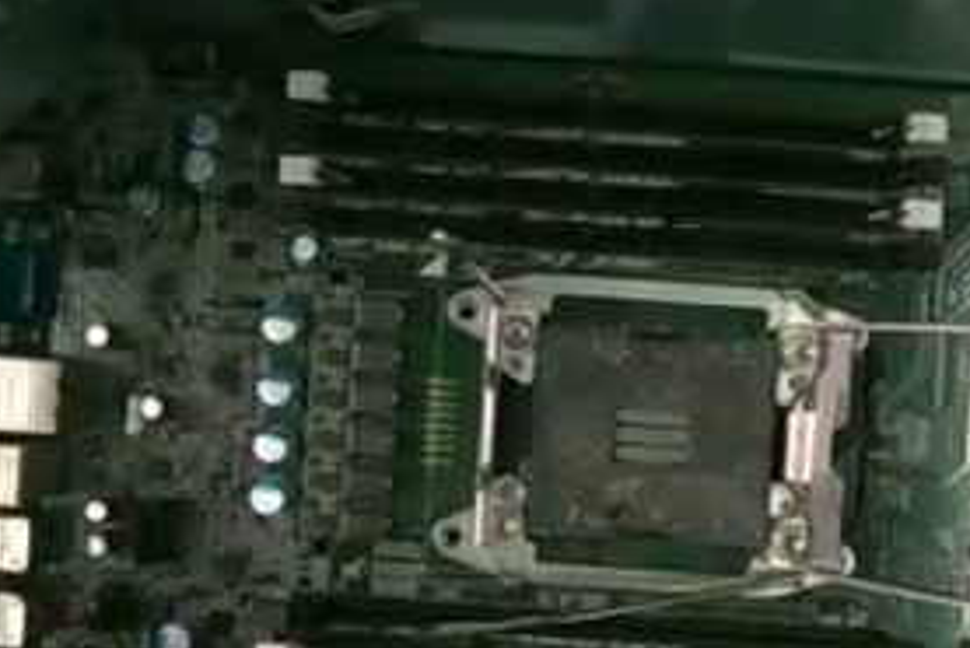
[INFO] the cpu socket width, estimated: 85 mm
[INFO] distance camera to the motherboard: 342 mm
[INFO] the motherboard at (502, 383) to the cpu socket at (667, 418) dist: 41 mm
